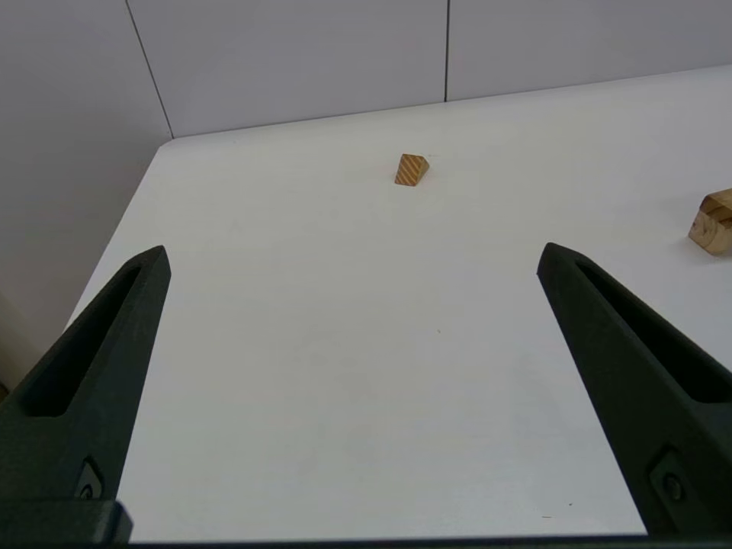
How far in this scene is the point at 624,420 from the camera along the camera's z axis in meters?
0.095

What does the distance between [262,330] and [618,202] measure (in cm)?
36.3

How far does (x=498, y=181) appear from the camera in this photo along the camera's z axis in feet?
1.793

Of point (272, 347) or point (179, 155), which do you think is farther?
point (179, 155)

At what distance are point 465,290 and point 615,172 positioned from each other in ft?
0.815

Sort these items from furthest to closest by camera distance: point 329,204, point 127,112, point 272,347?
point 127,112 → point 329,204 → point 272,347

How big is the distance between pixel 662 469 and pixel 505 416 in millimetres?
253

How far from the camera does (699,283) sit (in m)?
0.407

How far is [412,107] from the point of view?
714mm

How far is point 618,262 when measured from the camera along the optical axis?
0.433 m

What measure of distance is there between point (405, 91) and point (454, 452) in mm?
540

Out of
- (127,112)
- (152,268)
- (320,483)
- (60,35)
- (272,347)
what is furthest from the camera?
(127,112)

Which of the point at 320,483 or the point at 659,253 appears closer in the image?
the point at 320,483

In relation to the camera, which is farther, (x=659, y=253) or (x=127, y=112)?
(x=127, y=112)

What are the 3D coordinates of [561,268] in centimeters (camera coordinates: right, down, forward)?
(4.6, -0.2, 12.1)

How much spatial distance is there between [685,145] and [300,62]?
1.549ft

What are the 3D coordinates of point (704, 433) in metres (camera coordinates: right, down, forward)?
(0.049, 0.023, 0.075)

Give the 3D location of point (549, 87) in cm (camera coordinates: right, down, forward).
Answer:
(25.7, -26.5, 72.0)

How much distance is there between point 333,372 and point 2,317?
0.967 meters

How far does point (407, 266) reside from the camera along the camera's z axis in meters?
0.449

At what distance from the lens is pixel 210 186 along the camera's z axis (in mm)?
586

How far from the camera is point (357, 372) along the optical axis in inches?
14.21

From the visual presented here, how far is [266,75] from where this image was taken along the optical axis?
26.39 inches
